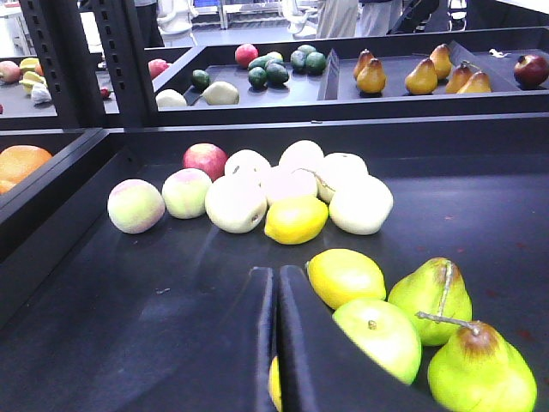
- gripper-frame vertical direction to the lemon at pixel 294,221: down
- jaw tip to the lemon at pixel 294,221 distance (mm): 429
